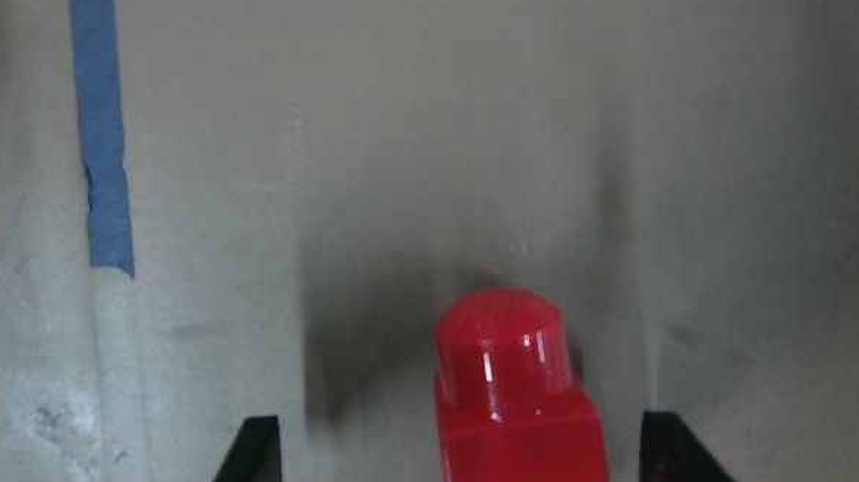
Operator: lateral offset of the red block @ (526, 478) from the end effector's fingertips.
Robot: right by 0.011 m
